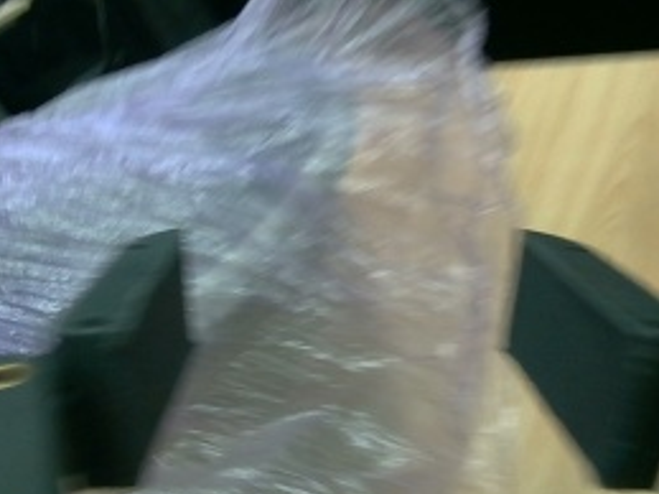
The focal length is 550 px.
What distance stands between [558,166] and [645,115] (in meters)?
0.086

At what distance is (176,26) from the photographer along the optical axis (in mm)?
1559

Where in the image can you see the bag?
[276,291]

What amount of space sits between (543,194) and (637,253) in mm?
88

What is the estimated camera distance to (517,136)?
491 millimetres

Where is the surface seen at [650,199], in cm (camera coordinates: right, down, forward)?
(22.0, -3.2, 38.9)

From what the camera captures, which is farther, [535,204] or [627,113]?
[627,113]

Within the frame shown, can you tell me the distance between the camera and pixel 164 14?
1.535 meters

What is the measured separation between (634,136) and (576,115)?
0.057 meters

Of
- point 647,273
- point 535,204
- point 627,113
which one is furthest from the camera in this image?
point 627,113

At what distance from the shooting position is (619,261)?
14.14 inches

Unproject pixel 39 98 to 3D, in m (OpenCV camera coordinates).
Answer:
(-1.018, -0.522, 1.897)

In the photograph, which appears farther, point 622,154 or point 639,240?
point 622,154

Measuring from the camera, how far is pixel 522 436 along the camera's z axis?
0.292 m

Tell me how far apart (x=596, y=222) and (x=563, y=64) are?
0.232 metres

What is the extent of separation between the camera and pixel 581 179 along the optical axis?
0.426 meters

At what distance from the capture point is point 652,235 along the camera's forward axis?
1.202 ft

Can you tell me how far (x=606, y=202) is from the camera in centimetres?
40.0
